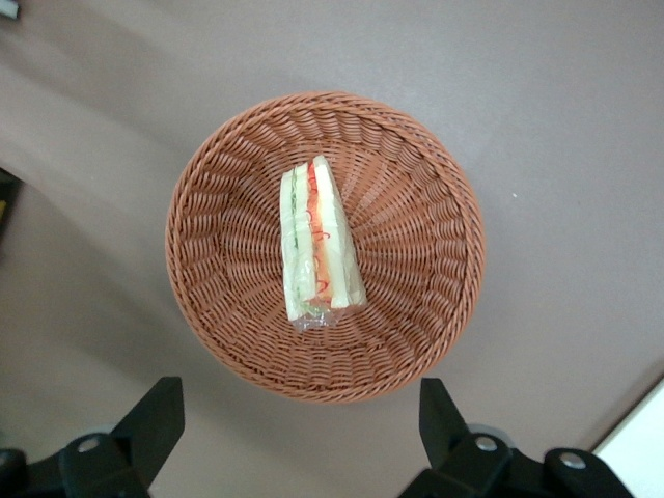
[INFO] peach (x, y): not visible
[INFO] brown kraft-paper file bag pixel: not in the image
[INFO] depth at the sandwich at pixel (317, 244): 32.0 cm
